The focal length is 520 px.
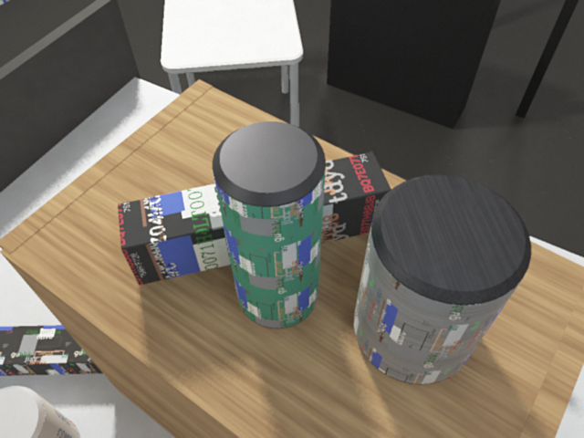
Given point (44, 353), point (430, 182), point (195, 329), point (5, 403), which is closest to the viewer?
point (430, 182)

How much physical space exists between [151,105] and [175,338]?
662 mm

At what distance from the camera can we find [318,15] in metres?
2.535

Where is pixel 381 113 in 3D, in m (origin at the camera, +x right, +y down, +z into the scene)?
(0.365, -0.428, 2.118)

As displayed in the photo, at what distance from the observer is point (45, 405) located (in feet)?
1.651

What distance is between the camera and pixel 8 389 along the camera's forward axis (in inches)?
19.83

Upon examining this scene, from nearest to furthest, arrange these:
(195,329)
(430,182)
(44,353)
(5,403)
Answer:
(430,182) → (195,329) → (5,403) → (44,353)

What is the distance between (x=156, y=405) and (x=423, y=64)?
5.694 feet

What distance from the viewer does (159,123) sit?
17.56 inches

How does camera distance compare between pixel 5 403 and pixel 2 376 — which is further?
pixel 2 376

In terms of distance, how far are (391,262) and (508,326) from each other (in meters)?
0.143

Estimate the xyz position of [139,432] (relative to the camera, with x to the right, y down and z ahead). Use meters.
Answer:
(-0.171, 0.240, 0.584)

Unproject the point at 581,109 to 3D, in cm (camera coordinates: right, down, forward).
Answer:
(117.6, -44.3, 211.6)

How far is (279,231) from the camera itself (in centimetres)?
24.3

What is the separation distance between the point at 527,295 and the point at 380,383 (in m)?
0.118

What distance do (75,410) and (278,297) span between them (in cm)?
42.6

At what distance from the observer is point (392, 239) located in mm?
240

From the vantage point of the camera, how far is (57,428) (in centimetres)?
51.6

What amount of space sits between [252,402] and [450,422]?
0.374ft

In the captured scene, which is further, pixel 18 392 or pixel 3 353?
pixel 3 353

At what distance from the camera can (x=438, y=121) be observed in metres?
2.065

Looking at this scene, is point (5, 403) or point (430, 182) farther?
point (5, 403)

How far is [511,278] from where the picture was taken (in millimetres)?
228
